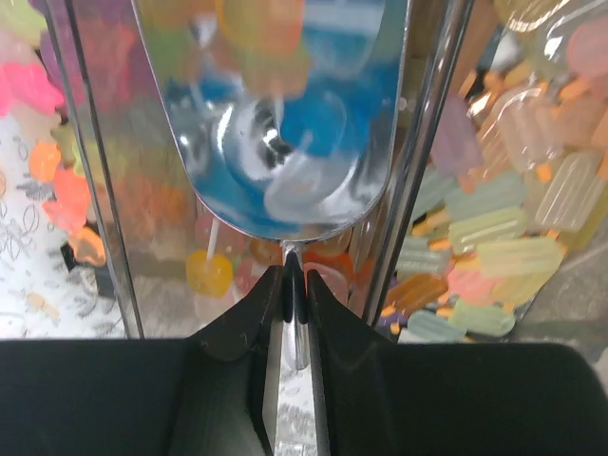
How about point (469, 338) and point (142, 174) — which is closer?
point (142, 174)

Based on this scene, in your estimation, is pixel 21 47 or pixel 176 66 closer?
pixel 176 66

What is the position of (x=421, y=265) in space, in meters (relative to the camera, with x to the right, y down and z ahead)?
(0.053, 0.015, 0.159)

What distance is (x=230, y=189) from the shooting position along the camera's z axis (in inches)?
4.93

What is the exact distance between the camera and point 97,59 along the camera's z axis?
0.435 ft

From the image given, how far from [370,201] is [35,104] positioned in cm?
14.5

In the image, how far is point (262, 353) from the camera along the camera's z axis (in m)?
0.074

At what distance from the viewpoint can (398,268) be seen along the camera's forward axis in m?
0.164

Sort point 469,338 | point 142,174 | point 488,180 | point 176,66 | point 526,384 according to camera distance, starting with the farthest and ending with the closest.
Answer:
point 469,338, point 142,174, point 488,180, point 176,66, point 526,384

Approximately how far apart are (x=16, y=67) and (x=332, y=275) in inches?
6.15

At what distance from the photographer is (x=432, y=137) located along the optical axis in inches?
5.05

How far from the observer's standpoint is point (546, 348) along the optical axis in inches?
1.33

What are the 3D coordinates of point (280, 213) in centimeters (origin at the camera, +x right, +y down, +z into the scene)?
(-0.5, -0.6, 12.9)

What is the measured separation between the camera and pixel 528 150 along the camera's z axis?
0.409 feet

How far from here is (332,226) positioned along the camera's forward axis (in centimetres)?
13.0

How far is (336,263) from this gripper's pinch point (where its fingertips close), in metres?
0.028

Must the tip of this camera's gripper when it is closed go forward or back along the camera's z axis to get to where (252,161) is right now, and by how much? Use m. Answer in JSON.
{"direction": "back", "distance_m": 0.026}

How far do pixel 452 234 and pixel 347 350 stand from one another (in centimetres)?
9.1

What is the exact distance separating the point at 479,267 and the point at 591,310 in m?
0.064

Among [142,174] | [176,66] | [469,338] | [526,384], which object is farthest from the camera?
[469,338]

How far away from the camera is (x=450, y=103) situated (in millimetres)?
126

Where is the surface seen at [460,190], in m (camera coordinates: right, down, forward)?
(0.060, -0.015, 0.135)

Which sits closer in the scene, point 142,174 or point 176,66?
point 176,66

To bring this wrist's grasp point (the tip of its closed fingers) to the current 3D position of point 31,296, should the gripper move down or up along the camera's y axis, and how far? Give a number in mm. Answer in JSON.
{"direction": "down", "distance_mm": 24}

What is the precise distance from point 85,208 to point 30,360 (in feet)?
0.537

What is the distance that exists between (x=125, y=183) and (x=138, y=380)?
0.147m

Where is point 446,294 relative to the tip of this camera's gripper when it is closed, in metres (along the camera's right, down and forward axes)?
(0.068, 0.010, 0.017)
